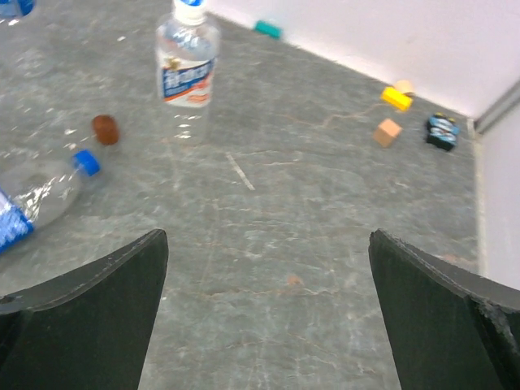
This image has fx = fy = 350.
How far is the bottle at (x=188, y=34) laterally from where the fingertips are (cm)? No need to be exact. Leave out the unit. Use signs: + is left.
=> 8
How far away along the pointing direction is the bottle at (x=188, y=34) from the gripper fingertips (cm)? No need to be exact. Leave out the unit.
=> 27
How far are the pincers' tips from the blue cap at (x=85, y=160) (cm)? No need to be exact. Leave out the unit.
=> 35
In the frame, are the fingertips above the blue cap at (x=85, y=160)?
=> no
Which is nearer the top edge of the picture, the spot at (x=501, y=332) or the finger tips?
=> the finger tips
